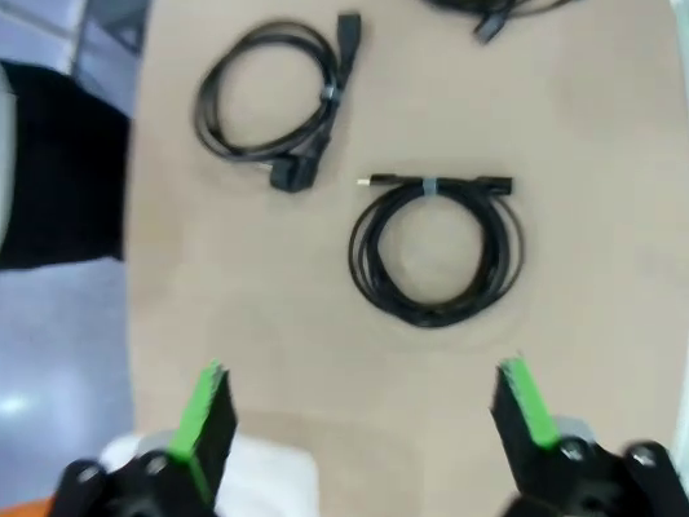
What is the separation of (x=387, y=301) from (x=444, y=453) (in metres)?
0.16

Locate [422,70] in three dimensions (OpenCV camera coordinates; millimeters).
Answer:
(73, -179, 418)

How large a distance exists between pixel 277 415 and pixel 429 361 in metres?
0.17

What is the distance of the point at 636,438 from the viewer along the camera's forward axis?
0.37 m

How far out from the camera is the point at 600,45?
373 millimetres

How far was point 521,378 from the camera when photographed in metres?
0.12

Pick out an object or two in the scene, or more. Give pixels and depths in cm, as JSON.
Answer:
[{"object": "banded coil", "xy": [433, 251], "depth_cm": 42.0}]

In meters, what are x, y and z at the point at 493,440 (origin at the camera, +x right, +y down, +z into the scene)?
(0.140, 0.174, 0.408)

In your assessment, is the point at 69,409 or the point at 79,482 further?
the point at 69,409

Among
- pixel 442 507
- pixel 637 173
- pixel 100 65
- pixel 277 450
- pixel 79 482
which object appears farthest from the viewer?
pixel 100 65

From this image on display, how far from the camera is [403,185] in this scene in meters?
0.41

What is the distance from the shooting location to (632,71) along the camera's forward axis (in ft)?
1.20

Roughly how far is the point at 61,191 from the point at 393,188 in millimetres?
514

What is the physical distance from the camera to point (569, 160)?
0.39m

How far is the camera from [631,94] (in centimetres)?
36.7

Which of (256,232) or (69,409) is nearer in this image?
(256,232)

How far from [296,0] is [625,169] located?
374 mm

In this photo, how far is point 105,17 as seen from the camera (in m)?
1.08
